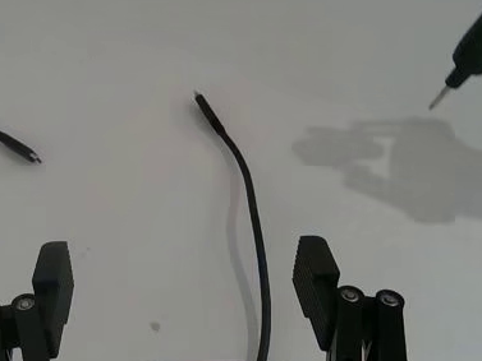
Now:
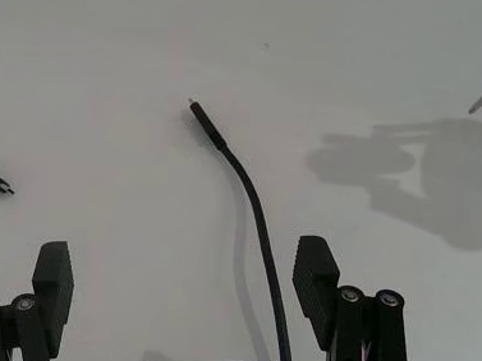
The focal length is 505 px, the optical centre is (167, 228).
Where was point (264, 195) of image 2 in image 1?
[255, 174]
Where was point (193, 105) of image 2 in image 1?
[198, 97]
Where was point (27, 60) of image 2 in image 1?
[51, 53]
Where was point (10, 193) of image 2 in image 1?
[39, 162]
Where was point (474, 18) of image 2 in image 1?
[445, 33]
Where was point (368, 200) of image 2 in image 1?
[344, 181]
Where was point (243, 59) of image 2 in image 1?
[242, 59]
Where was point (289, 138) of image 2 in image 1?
[279, 128]
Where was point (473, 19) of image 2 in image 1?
[444, 34]
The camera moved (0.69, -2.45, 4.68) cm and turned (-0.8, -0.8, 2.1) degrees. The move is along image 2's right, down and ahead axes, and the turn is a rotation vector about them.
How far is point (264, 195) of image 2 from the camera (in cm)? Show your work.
In image 1: (255, 174)
Lens distortion: small
With the camera's turn undone = (255, 174) rotated by (0.8, 0.8, -2.1) degrees = (260, 163)
Disparity in y = 163 - 195 = -32 px
Pixels from centre = 163 - 228 = -65 px
Depth = (focal length * move down - pixels from centre * move ahead) / disparity = (505 * (-2.45) - (-65) * 4.68) / (-32) = (-1237.25 - (-304.2)) / (-32) = -933.05 / (-32) = 29.2 cm
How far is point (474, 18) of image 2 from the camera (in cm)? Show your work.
In image 1: (445, 33)
Lens distortion: too large to triangulate
Depth: about 37.3 cm
